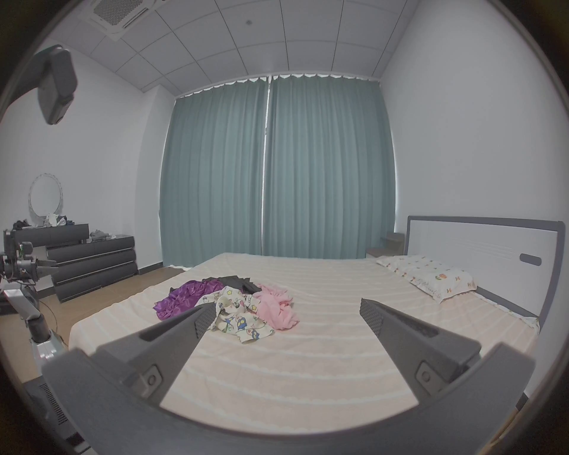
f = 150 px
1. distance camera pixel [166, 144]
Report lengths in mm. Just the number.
1890
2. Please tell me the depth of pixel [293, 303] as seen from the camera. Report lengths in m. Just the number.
0.672
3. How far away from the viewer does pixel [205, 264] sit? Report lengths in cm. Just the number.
115.8
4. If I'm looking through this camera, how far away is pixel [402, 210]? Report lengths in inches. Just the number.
57.4
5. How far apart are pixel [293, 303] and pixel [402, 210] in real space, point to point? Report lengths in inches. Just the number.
63.7
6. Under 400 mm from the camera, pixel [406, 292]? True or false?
false
